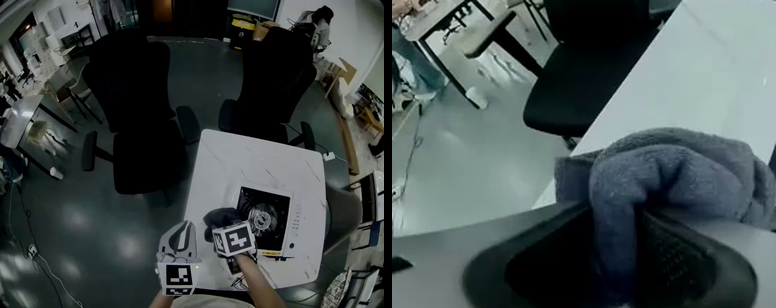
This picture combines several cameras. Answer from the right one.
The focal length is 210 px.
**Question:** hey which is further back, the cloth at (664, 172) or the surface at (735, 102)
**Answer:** the surface at (735, 102)

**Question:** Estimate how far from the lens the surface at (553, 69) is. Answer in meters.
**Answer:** around 0.811m

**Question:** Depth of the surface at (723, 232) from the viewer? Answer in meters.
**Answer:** around 0.069m

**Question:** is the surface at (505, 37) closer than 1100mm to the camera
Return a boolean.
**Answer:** true

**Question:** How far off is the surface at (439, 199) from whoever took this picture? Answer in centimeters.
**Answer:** around 148.1cm

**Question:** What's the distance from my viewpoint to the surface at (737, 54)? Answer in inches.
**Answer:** around 8.6in

